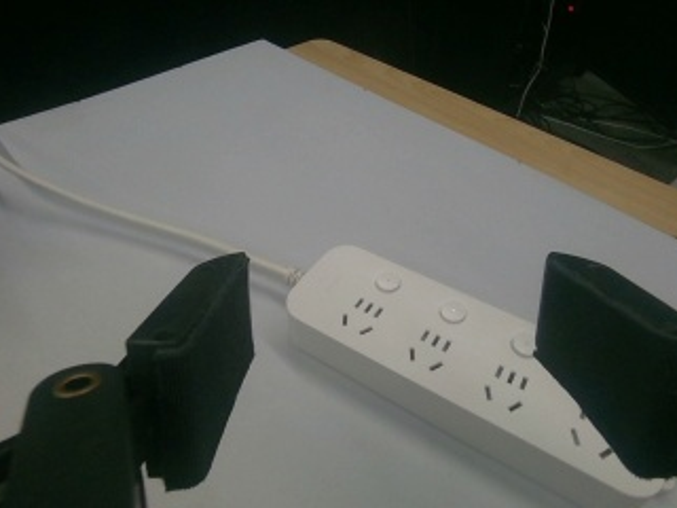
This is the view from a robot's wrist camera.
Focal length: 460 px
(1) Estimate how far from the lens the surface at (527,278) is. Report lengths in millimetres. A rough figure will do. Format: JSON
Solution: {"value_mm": 310}
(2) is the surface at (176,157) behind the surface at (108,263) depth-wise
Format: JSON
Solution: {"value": true}
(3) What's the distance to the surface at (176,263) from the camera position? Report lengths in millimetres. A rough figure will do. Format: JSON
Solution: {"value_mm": 326}
